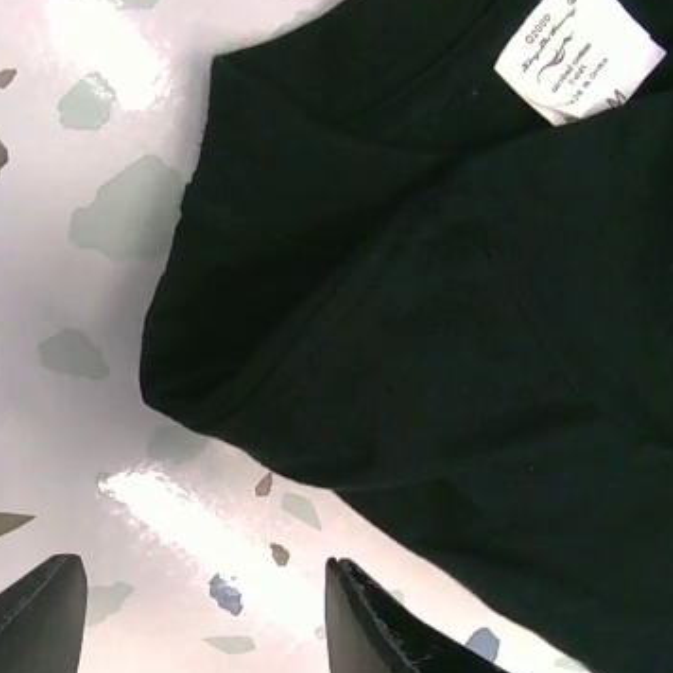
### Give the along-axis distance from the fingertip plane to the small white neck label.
about 10.1 centimeters

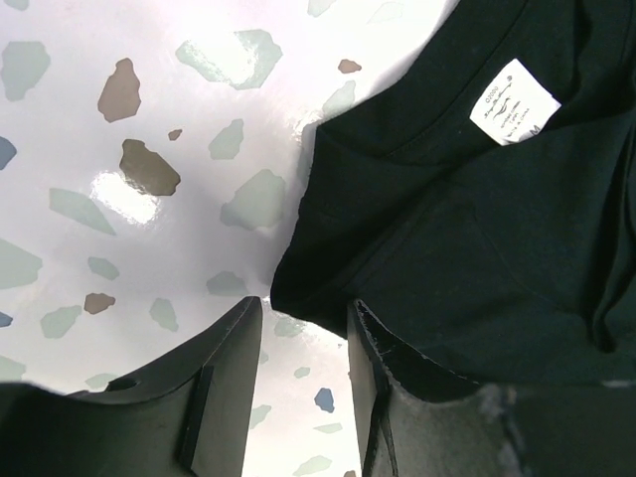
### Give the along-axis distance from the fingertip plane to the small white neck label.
about 6.7 centimeters

